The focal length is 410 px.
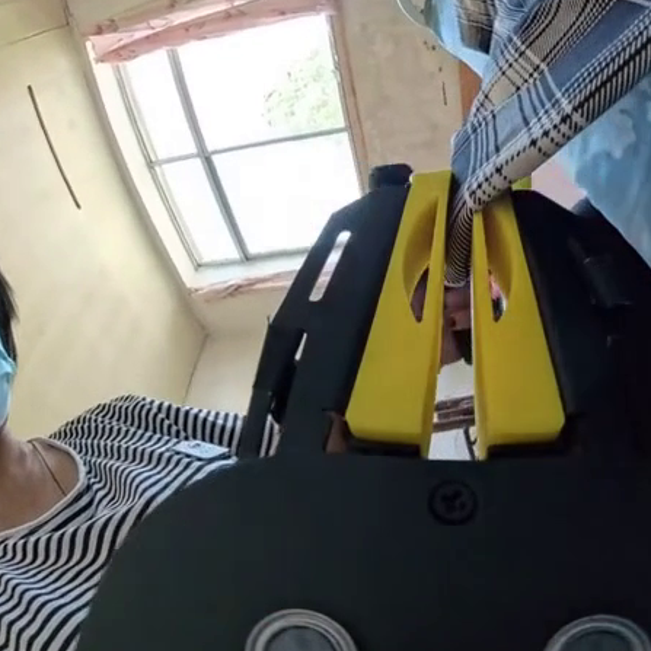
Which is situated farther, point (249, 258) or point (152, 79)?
point (249, 258)

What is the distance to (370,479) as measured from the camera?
0.188 ft

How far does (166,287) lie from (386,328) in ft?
17.702

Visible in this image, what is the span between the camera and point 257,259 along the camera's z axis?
5243mm

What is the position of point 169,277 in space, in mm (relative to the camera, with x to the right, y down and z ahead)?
(-1975, -498, 5145)

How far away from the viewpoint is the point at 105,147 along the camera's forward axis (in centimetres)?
398.7

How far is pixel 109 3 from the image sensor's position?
2945mm

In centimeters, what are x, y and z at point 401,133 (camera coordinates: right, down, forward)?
(70.5, -187.9, 369.2)

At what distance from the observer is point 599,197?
23.7cm

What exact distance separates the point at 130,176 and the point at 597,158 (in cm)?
486.5

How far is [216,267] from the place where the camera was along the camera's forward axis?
17.622 feet

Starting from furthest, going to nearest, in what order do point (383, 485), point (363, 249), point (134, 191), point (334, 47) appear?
point (134, 191) > point (334, 47) > point (363, 249) > point (383, 485)

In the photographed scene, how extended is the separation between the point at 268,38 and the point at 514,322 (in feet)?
13.278

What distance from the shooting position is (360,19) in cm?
286.4

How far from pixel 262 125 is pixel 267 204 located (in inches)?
38.76

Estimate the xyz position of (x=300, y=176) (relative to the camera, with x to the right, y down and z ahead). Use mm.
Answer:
(-311, -1573, 4306)

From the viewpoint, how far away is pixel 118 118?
388.3 cm

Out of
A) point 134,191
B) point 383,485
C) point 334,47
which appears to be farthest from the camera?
point 134,191

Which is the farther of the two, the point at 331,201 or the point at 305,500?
the point at 331,201

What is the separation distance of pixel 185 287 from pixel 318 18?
3.625 m

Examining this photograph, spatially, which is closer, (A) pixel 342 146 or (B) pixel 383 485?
(B) pixel 383 485

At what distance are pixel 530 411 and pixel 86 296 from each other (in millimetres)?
4601

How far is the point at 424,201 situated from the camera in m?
0.098
